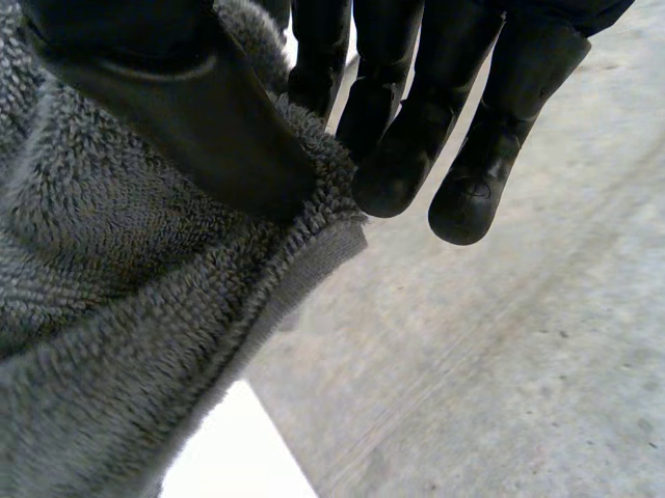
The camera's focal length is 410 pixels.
What's the camera depth reading for the point at 400,257? Answer in cm. Answer in JSON. -> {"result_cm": 68.4}
camera to the point at 557,382 distance pls
Answer in cm. Answer in JSON. -> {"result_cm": 52.7}
Looking at this photo, what's the depth of the point at 553,385? Answer in cm. Answer in JSON. -> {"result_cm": 52.9}
Checking: how far is the point at 394,375 from the point at 557,382? Answer in cm. Answer in JSON. -> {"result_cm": 22.1}
What's the range from the camera to the point at 468,425? Answer in cm. Answer in JSON. -> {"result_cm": 55.9}
